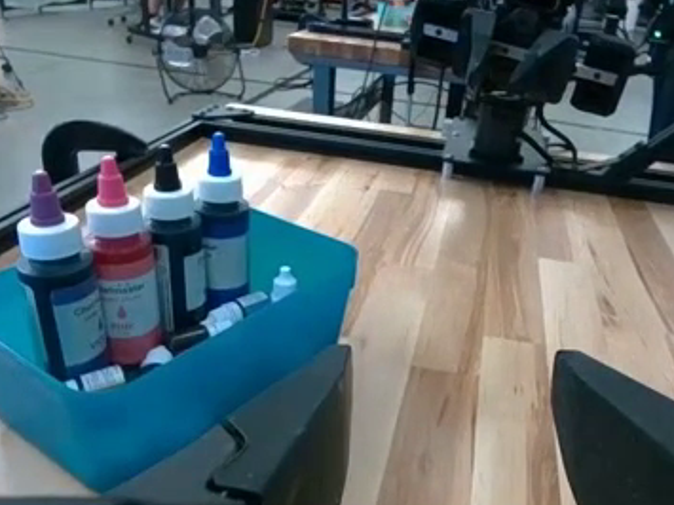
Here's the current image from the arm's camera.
Measured against the claw, the blue tub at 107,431 lies left.
Relative to the end effector, the blue-tipped bottle at 221,188 falls on the left.
Along the tool axis, the blue tub sits beyond the tool tip by 11.8 centimeters.
